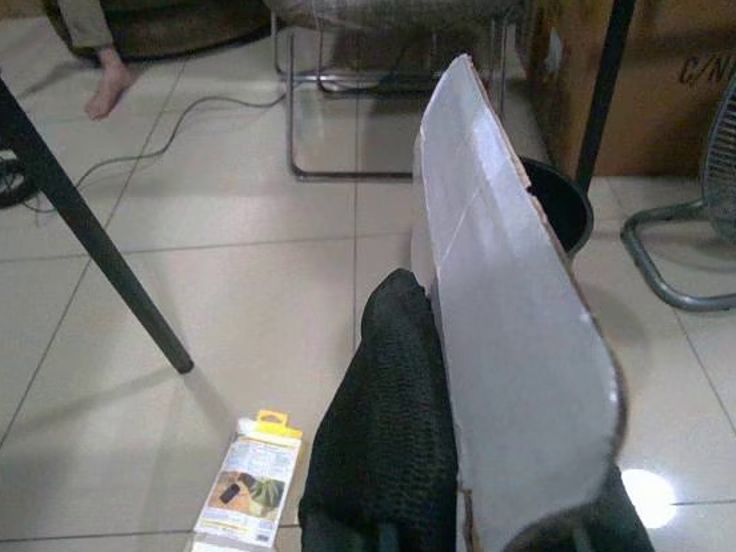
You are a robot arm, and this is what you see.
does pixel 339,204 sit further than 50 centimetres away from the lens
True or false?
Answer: True.
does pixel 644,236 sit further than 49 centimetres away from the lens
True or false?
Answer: True.
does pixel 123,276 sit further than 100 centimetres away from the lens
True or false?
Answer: False.
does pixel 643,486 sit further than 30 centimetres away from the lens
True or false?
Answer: True.
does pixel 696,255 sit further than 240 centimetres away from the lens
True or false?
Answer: False.
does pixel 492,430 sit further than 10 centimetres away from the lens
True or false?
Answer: False.
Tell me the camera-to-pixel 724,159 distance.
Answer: 73.5 centimetres.
